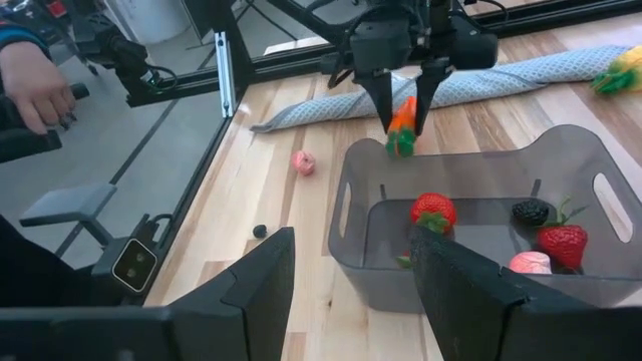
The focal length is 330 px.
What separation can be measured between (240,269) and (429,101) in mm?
324

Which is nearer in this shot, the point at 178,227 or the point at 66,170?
the point at 178,227

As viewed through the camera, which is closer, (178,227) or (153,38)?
(178,227)

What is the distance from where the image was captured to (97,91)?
3.400 metres

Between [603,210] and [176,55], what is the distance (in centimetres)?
390.2

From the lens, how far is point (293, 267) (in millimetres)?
98

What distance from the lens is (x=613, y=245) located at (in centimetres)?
22.3

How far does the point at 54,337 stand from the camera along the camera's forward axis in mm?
35

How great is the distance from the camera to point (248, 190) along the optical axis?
0.418 meters

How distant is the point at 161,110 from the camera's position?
2.727 meters

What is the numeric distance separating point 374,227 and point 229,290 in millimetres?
277

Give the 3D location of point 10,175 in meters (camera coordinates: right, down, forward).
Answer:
(-2.428, -0.052, 2.515)

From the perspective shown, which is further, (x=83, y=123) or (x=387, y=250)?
(x=83, y=123)

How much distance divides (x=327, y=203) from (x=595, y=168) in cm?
23.9

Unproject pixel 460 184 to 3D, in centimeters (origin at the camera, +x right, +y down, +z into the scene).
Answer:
(14.2, 0.1, 33.1)

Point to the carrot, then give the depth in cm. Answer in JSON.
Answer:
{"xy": [401, 120], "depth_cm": 36.7}

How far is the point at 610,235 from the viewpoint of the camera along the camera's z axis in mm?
227

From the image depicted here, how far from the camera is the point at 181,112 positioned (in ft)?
8.589
